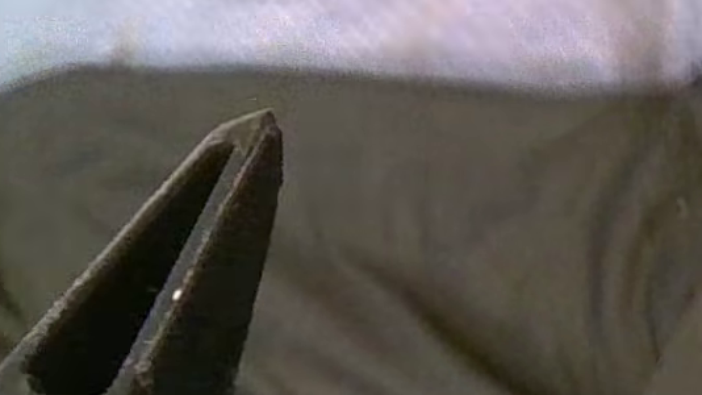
[request] Say how far the spot at pixel x=456, y=161 is from the spot at pixel x=21, y=289.
A) 457 millimeters B) 278 millimeters
[reply] B) 278 millimeters
[request] Which is the more distant of the spot at pixel x=456, y=161 and the spot at pixel x=21, y=289?
A) the spot at pixel x=21, y=289 B) the spot at pixel x=456, y=161
[reply] A) the spot at pixel x=21, y=289
[request] What's the range from the camera to the spot at pixel x=571, y=58?
A) 187 millimeters B) 264 millimeters
[reply] B) 264 millimeters
[request] What's the camera depth reading for the spot at pixel x=446, y=52?
A) 297 millimeters B) 1211 millimeters C) 600 millimeters
[reply] A) 297 millimeters
[request] How far does the camera sit from the spot at pixel x=484, y=349?
A) 618 millimeters B) 284 millimeters C) 1340 millimeters D) 131 millimeters
[reply] B) 284 millimeters
[request] how far is it the spot at pixel x=601, y=212 to the spot at pixel x=484, y=349
A) 121 millimeters B) 65 millimeters C) 416 millimeters D) 225 millimeters
[reply] B) 65 millimeters
[request] Which would the camera see as farther away: the spot at pixel x=168, y=38 or the spot at pixel x=601, y=212?
A) the spot at pixel x=601, y=212 B) the spot at pixel x=168, y=38
[reply] B) the spot at pixel x=168, y=38
